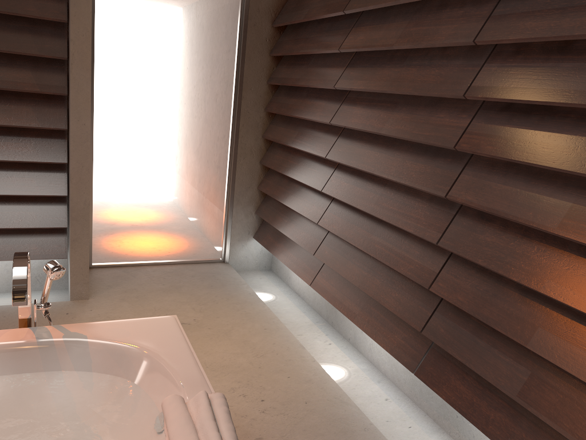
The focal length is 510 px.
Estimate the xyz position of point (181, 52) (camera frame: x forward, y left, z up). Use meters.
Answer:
(3.32, 0.73, 1.09)

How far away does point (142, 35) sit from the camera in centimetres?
319

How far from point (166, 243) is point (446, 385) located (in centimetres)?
227

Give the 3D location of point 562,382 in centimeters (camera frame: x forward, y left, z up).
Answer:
(157, -83, -50)

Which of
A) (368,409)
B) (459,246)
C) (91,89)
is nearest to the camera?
(459,246)

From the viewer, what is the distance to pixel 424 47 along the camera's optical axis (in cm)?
222

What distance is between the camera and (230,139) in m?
3.60

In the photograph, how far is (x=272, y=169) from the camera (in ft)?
12.2

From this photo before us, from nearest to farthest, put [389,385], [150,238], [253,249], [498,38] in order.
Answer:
[498,38] → [389,385] → [150,238] → [253,249]

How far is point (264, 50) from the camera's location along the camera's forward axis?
3.51 metres

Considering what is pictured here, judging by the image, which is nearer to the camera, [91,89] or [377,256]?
[377,256]

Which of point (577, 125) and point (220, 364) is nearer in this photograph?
point (577, 125)

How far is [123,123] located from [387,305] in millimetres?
2075

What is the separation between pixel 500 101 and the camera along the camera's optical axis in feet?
5.64

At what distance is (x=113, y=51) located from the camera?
3147 mm

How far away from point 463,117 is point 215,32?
6.66 ft

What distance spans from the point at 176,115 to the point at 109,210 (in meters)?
0.78

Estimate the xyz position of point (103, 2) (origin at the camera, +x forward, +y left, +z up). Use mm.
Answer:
(3056, 1139, 1308)

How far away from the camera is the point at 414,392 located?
2.40 meters

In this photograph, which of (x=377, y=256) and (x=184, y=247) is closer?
(x=377, y=256)

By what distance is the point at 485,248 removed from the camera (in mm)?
1804

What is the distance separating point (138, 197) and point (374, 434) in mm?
2217

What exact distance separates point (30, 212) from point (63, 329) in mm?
1600
